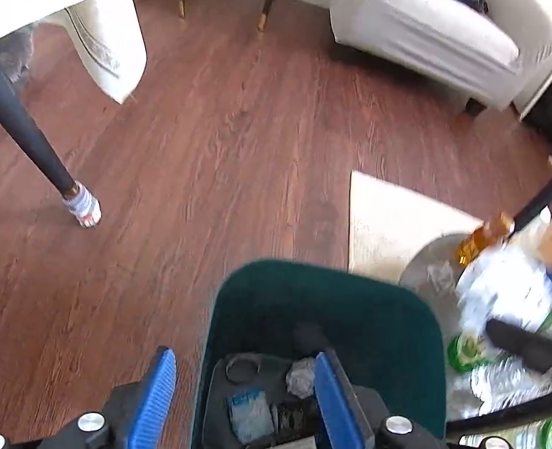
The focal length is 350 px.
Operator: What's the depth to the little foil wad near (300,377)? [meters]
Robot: 0.496 m
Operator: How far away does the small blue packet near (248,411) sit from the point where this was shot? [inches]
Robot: 17.8 in
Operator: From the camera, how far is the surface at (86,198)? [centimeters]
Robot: 54.7 cm
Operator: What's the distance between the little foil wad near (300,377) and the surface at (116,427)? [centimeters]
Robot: 47.1 cm
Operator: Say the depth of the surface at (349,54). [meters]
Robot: 1.168 m
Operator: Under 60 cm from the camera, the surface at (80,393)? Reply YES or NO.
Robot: YES
